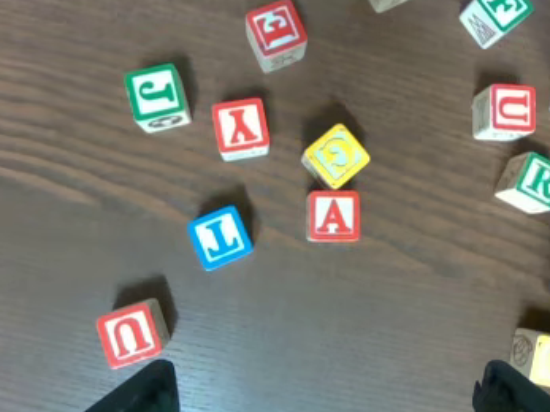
**In a horizontally flipped copy of this image, which side of the blue block near (219, 236) would the yellow block near (336, 157) be on, left or right?**
Left.

**If the blue block near (219, 236) slid into the yellow block near (336, 157), which way would the yellow block near (336, 157) get knocked from the camera's view, left or right?**
Right.

**Scanning the photo bottom row first and moving up, which gets encountered later, the blue block near (219, 236) or the yellow block near (336, 157)?**
The yellow block.

